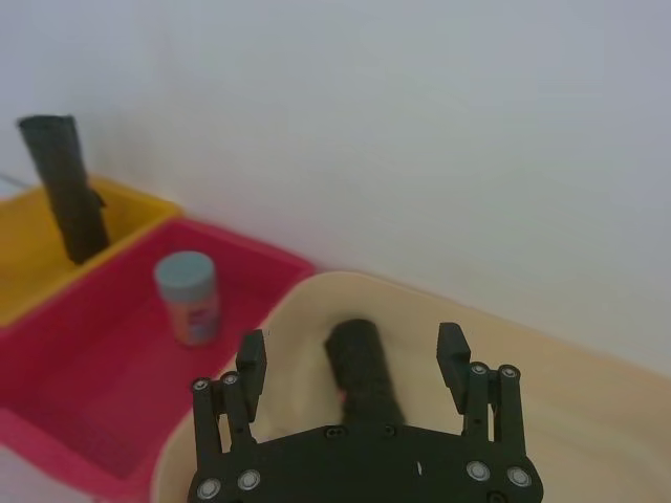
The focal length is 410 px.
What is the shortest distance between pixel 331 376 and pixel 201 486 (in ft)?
0.920

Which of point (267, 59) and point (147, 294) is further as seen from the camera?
point (147, 294)

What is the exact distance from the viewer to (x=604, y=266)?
286mm

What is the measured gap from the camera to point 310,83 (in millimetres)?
320

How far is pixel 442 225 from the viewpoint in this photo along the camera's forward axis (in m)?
0.334

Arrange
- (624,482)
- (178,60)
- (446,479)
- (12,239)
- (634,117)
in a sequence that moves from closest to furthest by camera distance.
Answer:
(446,479) < (634,117) < (624,482) < (178,60) < (12,239)

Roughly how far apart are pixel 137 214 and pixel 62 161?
0.340 ft

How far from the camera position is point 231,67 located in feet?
1.135

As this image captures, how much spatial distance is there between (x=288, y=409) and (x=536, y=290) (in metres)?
0.224

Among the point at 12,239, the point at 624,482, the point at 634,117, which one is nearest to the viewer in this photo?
the point at 634,117

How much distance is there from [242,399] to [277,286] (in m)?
0.284

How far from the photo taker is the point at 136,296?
0.418m

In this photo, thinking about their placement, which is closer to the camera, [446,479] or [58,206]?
[446,479]

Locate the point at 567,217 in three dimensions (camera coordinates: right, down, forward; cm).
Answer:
(15.7, -2.3, 28.0)

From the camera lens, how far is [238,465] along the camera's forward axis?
10.4cm

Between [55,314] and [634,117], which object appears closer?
[634,117]

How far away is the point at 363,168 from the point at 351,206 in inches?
1.64

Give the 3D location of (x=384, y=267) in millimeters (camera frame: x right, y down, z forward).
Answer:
(44, 15, 386)

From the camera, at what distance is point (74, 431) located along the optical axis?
0.320 metres

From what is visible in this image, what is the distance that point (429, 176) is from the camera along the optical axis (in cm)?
31.6

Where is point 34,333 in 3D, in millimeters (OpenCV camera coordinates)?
(-242, 66, 325)

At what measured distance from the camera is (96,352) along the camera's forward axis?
376mm

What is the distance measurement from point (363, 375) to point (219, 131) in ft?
0.847
